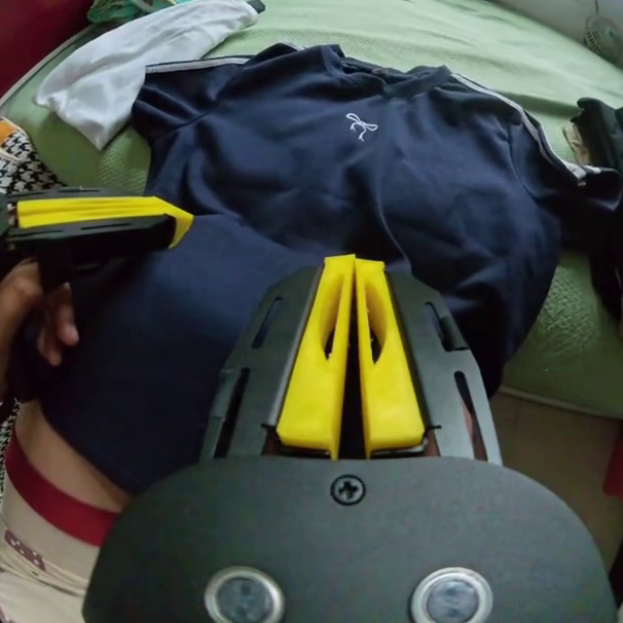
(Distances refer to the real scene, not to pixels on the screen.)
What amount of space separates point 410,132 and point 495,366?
263 millimetres

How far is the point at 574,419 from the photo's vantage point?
21.64 inches

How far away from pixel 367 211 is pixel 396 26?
0.512 m

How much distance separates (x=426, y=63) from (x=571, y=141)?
0.873ft

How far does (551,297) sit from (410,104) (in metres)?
0.281

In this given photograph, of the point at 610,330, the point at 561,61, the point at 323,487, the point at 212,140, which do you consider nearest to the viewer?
the point at 323,487

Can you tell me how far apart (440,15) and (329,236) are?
77.3 cm

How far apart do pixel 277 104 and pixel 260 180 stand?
0.122 m

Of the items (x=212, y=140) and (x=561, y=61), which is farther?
(x=561, y=61)

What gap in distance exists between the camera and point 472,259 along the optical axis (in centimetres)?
22.0

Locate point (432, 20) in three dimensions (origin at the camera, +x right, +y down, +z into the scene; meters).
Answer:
(0.258, -0.683, 0.407)

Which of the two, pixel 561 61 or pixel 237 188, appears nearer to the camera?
pixel 237 188

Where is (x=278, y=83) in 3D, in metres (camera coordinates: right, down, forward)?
(-0.055, -0.290, 0.299)

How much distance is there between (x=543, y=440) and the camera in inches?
21.76

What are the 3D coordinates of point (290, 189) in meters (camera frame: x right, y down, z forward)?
(-0.023, -0.114, 0.257)

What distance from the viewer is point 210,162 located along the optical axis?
0.284 m

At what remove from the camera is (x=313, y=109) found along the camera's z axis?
0.938 ft

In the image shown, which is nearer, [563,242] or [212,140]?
[563,242]

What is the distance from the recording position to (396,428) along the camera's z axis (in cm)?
6.3

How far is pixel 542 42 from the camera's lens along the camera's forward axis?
1.398 ft

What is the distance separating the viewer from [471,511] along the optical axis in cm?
4.2

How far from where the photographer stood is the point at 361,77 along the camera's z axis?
0.289 m

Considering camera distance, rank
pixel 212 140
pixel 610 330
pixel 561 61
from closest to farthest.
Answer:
pixel 610 330
pixel 212 140
pixel 561 61
